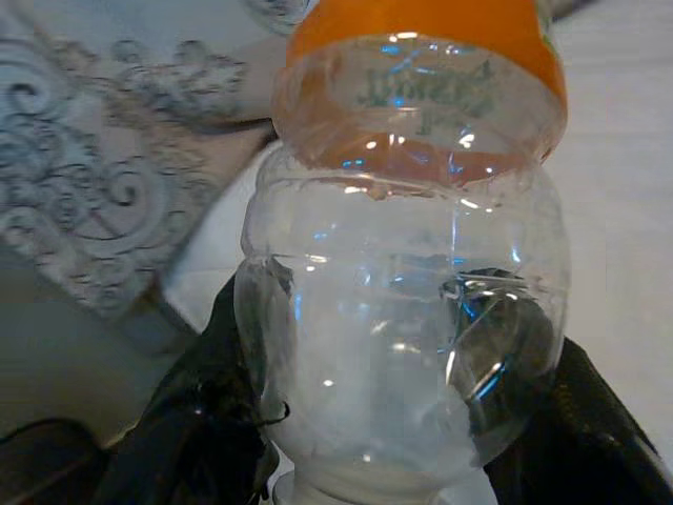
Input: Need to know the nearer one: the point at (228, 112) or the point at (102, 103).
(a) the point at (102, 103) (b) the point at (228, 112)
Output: (a) the point at (102, 103)
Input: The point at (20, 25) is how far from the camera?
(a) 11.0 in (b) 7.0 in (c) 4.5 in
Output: (a) 11.0 in
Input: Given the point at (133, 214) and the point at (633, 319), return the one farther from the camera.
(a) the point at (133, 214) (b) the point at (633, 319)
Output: (a) the point at (133, 214)
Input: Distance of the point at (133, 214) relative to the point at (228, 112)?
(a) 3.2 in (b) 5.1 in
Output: (b) 5.1 in
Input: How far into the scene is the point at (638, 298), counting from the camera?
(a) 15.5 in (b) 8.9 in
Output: (b) 8.9 in
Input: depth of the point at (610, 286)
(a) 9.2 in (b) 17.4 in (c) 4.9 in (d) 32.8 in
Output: (a) 9.2 in
